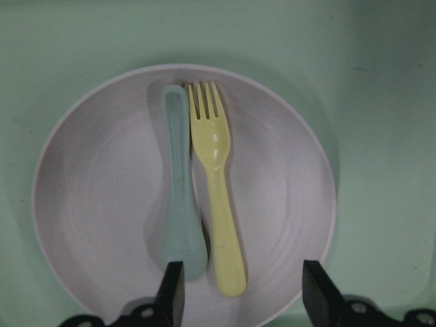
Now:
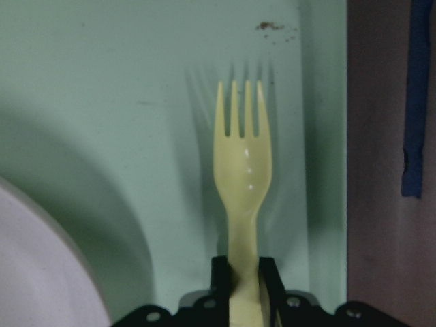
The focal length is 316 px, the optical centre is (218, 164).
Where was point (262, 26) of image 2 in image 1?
out of view
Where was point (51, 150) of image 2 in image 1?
[293, 97]
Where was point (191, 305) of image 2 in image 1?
on the gripper
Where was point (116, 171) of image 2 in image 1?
[331, 114]
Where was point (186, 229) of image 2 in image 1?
[367, 157]
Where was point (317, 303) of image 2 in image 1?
on the gripper
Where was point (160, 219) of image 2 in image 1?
[352, 149]
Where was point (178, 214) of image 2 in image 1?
[364, 146]
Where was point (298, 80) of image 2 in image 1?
out of view
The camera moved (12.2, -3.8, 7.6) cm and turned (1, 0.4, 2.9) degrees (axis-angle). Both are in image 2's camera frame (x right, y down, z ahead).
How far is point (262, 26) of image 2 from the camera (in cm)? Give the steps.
Match in image 1: out of view, so can't triangulate
Estimated depth ~ 13.3 cm
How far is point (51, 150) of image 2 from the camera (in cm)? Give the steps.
Match in image 1: (293, 97)
Lens distortion: small
Corrected for the turn = (293, 97) rotated by (-1, -0.4, -2.9) degrees = (287, 99)
Parallax in x = 287 - 51 = 236 px
Pixels from centre = 287 - 218 = 69 px
Depth = (focal length * move right - pixels from centre * move ahead) / parallax = (316 * 12.2 - 69 * 7.6) / 236 = (3855.2 - 524.4) / 236 = 3330.8 / 236 = 14.1 cm
